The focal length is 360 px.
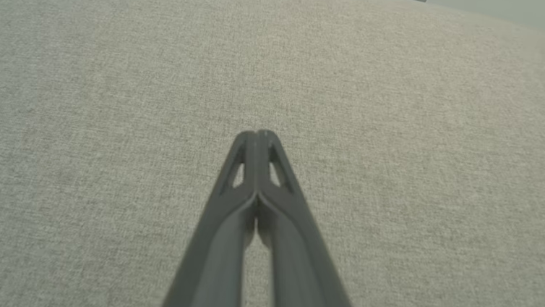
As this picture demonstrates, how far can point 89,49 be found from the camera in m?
0.23

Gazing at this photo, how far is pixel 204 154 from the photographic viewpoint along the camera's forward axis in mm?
190

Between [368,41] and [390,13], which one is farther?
[390,13]

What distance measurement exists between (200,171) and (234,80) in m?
0.08

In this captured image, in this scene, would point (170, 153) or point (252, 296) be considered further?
point (170, 153)

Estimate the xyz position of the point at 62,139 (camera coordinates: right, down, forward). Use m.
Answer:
(-0.112, -0.007, 0.180)

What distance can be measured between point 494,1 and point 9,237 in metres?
0.89

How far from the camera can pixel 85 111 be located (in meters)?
0.19

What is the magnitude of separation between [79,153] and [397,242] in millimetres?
167

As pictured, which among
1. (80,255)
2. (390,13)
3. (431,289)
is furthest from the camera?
(390,13)

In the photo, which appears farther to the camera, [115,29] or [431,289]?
[115,29]

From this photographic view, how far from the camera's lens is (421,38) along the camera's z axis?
0.32m

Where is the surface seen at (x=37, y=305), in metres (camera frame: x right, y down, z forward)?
(-0.092, 0.060, 0.135)

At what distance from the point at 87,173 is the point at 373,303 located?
0.483 feet

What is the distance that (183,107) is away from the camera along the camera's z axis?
0.21m

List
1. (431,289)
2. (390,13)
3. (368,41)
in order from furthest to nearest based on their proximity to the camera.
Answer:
1. (390,13)
2. (368,41)
3. (431,289)

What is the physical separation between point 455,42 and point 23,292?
371 millimetres

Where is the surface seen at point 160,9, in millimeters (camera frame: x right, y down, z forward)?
(-93, -122, 281)

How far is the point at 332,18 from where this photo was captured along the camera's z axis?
319 mm

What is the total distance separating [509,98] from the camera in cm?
27.9

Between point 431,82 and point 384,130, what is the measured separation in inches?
3.10

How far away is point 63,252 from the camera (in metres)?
0.15

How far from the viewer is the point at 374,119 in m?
0.23
